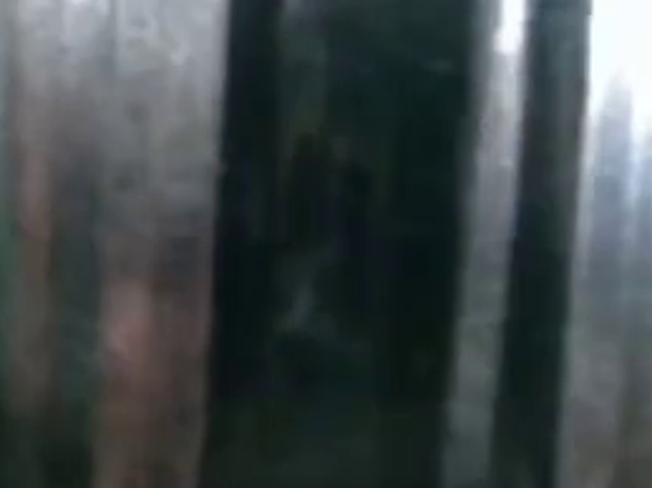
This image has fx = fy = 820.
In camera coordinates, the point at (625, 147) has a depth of 0.050 m.
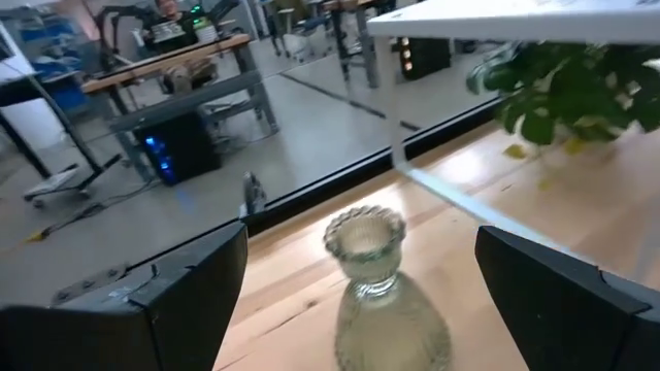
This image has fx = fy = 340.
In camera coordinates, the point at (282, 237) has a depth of 0.350 m.
